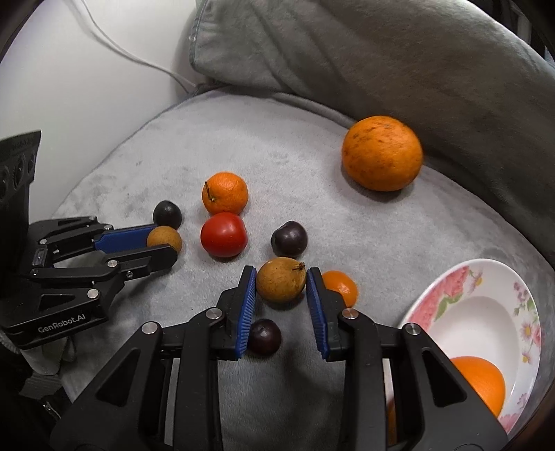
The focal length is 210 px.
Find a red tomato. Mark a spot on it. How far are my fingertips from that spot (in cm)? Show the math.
Where the fingertips would meet: pixel (280, 277), depth ≈ 12.9 cm
Red tomato: pixel (224, 237), depth ≈ 13.5 cm
Forward = object depth − fingertip depth = 13.5 − 12.9 = 0.6 cm
Right of the fingertips ≈ -3.6 cm
Down from the fingertips ≈ -2.5 cm
Straight-line distance = √(forward² + right² + down²) = √(0.6² + (-3.6)² + (-2.5)²) = 4.4 cm
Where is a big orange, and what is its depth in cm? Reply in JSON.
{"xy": [382, 155], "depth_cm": 13.9}
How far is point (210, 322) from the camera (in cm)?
7.1
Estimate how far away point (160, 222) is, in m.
0.159
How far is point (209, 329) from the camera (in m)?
0.069
